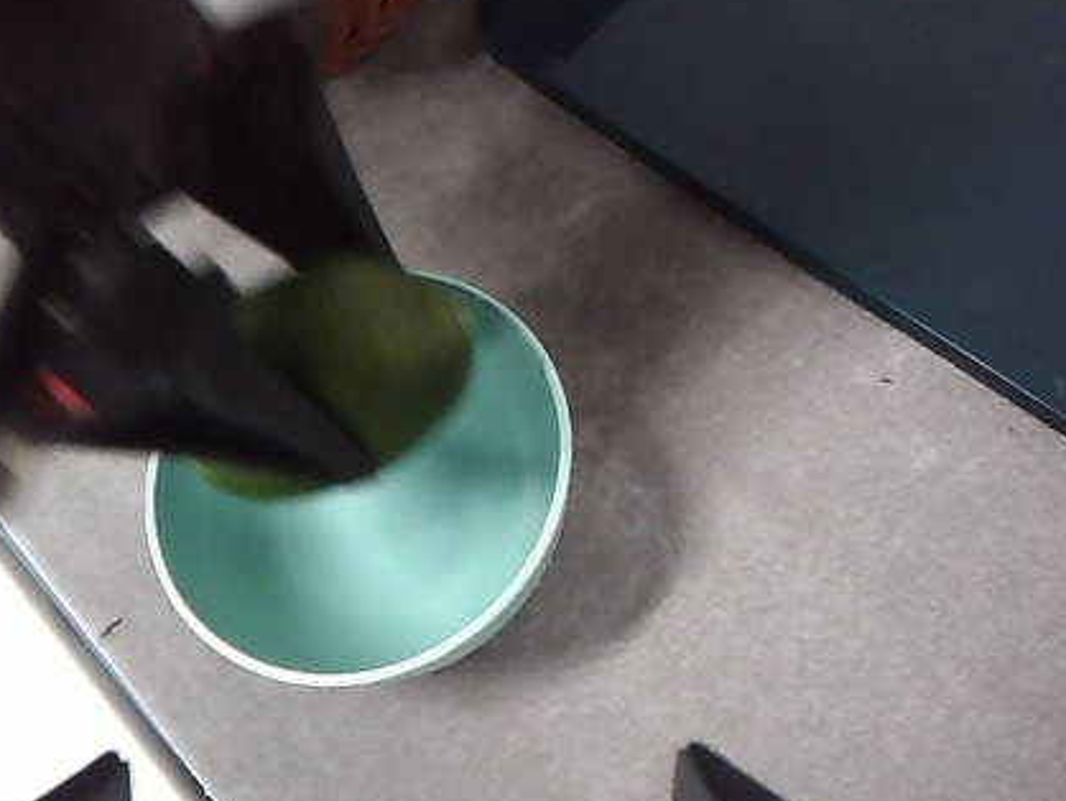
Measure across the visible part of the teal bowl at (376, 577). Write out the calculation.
Actual size ≈ 11.2 cm
Edges: (198, 632), (562, 387)
Apparent size = sqrt((562 - 198)^2 + (632 - 387)^2) = 439 px
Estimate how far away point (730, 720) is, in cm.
31.0
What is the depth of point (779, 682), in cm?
30.9
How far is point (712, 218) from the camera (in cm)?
36.1
